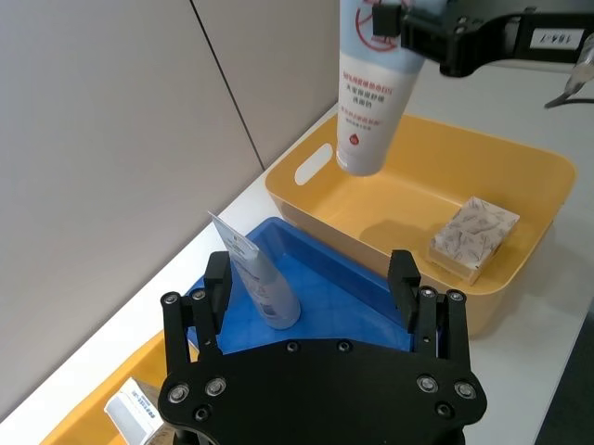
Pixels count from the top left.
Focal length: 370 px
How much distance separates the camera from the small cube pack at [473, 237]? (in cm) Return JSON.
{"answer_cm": 43}
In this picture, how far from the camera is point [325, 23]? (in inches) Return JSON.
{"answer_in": 27}
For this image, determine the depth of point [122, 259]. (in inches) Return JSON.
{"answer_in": 20}
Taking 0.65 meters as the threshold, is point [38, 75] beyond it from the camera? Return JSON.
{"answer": false}
